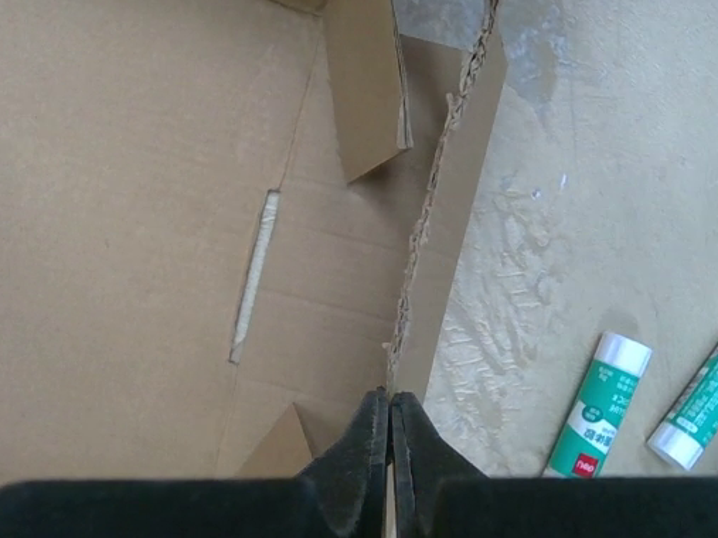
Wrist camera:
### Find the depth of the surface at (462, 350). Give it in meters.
0.234 m

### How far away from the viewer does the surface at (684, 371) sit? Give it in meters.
0.264 m

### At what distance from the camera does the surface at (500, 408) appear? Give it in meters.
0.241 m

